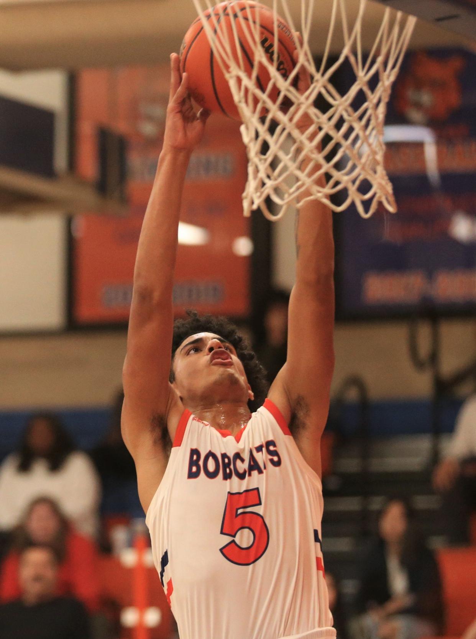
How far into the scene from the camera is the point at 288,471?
18.6ft

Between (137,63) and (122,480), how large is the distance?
692 centimetres

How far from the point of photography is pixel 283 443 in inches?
226

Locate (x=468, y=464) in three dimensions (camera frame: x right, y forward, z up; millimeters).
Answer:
(1580, 14211, -995)

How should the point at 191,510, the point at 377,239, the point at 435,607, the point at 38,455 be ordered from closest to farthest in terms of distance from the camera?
the point at 191,510 < the point at 435,607 < the point at 38,455 < the point at 377,239

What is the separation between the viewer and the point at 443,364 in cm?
1877

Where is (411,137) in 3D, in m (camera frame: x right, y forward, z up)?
(1.52, 18.27, 1.60)

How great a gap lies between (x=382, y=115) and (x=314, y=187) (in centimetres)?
76

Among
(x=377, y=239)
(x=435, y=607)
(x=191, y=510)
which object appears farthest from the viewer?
(x=377, y=239)

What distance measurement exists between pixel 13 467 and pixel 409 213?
15.9 feet

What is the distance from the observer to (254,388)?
7.15 m

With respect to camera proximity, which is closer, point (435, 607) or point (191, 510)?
point (191, 510)

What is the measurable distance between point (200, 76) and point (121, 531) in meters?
9.08

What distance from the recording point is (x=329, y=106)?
887 centimetres

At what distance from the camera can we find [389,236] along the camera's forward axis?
1869cm

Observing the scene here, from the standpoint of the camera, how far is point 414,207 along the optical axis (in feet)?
60.6

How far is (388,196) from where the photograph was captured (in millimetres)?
6387

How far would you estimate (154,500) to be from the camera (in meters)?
5.65

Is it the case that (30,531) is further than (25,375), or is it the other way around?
(25,375)

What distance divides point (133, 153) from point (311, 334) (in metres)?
14.0

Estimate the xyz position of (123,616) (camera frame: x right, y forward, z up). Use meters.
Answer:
(-0.73, 13.26, -1.90)

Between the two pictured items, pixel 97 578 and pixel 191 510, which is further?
pixel 97 578

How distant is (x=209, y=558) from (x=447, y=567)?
8063mm
